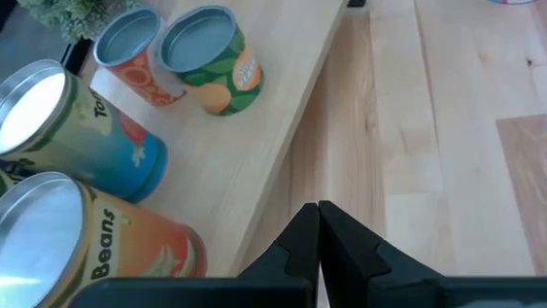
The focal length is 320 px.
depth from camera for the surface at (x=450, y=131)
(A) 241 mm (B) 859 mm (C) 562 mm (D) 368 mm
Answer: A
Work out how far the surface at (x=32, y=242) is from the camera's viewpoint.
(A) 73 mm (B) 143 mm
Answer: B
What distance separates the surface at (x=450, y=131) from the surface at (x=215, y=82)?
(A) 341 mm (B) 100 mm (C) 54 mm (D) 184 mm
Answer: D
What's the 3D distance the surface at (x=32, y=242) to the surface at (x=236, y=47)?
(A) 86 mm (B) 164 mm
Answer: B
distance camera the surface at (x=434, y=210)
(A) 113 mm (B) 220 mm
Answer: B
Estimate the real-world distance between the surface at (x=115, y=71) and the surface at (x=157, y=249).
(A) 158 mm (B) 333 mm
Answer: A
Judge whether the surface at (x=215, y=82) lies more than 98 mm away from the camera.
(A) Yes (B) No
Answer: A
